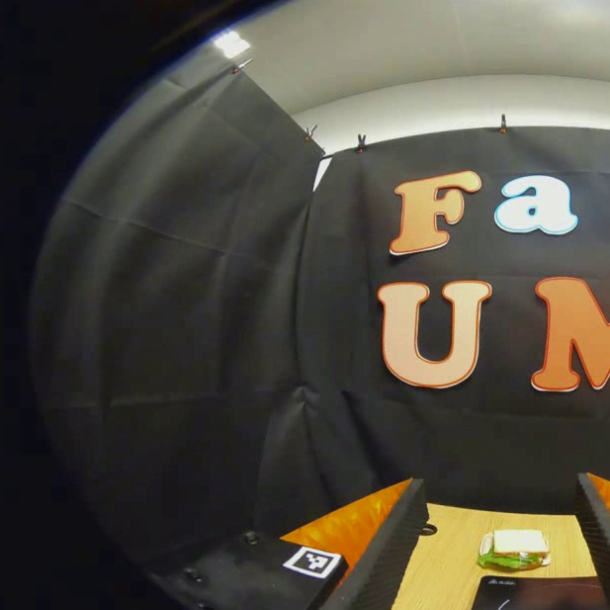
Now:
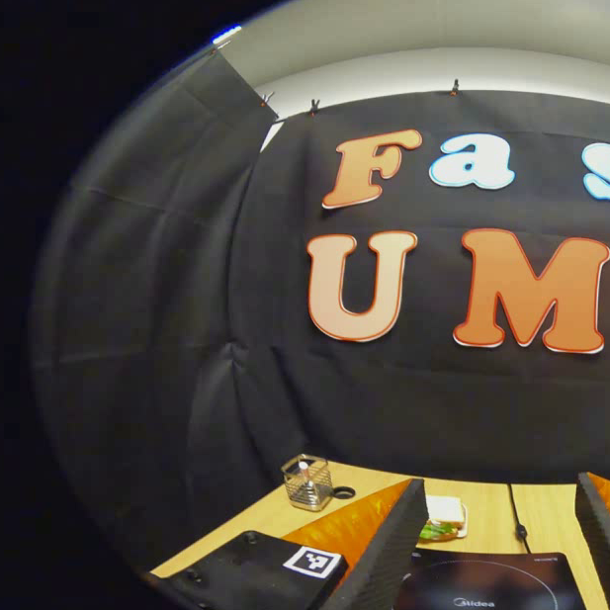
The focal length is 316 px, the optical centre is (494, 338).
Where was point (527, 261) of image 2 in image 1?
[598, 308]
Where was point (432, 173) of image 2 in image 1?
[497, 218]
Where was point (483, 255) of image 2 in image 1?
[557, 303]
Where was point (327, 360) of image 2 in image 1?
[404, 405]
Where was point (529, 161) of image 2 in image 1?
[589, 204]
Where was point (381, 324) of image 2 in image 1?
[459, 372]
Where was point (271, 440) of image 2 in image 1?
[342, 480]
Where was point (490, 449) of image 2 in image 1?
[566, 485]
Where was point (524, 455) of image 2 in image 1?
hidden
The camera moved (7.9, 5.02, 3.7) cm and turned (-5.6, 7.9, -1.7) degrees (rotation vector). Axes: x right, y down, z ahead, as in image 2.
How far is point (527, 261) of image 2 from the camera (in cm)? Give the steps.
In image 1: (598, 308)
Lens distortion: too large to triangulate
Depth by eye ≈ 73.3 cm
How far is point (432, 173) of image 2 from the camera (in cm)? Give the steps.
In image 1: (497, 218)
Lens distortion: too large to triangulate
Depth by eye ≈ 71.1 cm
